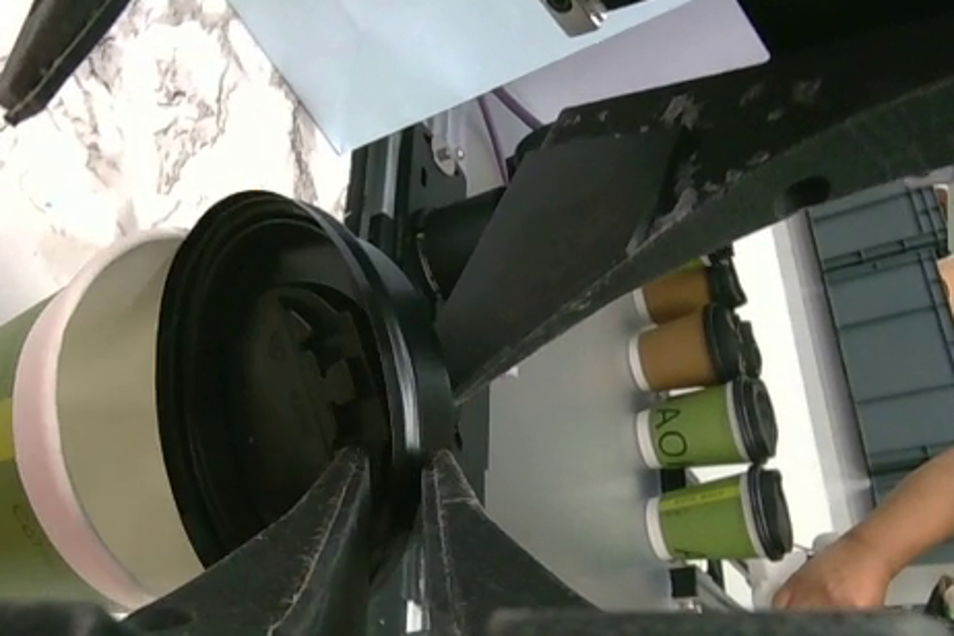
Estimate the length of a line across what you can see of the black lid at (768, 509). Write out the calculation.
Actual span ~ 8.3 cm
Edges: (759, 468), (780, 558)
Apparent span = sqrt((780 - 759)**2 + (558 - 468)**2) = 92 px
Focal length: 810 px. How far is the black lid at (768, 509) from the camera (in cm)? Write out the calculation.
Distance = focal length * actual span / apparent span = 810 * 8.3 / 92 = 73.1 cm
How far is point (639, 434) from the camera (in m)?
0.824
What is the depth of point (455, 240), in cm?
47.7
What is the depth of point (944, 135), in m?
0.128
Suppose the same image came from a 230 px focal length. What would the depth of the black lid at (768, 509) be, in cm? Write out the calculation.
Distance = focal length * actual span / apparent span = 230 * 8.3 / 92 = 20.8 cm
